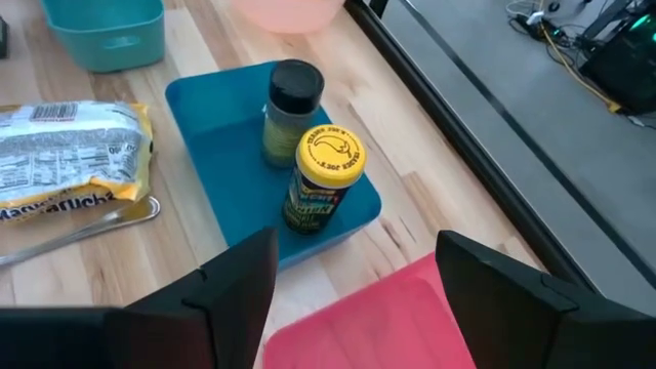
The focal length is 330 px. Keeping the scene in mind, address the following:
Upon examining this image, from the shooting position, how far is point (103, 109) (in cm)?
28.6

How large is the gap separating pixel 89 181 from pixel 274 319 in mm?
182

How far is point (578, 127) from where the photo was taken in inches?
77.73

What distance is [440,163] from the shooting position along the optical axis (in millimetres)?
404

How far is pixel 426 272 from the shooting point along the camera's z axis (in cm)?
31.9

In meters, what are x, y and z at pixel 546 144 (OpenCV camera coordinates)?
(1.206, -0.236, 1.839)

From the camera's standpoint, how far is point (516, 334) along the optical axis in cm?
6.8

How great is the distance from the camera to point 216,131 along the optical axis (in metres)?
0.352

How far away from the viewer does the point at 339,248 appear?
32.1 centimetres

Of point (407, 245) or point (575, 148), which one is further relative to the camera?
point (575, 148)

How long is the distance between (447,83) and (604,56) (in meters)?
1.117

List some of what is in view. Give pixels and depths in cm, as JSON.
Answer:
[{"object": "blue tray", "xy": [220, 134], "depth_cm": 35.1}, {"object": "red tray", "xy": [369, 328], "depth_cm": 29.1}, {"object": "black-lidded bottle", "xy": [288, 114], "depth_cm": 27.7}, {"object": "yellow-lidded bottle", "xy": [323, 178], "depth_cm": 22.7}]

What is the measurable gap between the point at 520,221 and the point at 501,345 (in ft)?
1.160

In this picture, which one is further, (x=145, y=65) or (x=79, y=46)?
(x=145, y=65)

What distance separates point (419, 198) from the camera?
1.222 ft

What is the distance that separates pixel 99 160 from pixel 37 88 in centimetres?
14.0

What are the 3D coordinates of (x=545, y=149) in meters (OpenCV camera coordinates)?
(1.183, -0.205, 1.812)

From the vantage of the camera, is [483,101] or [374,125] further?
[483,101]
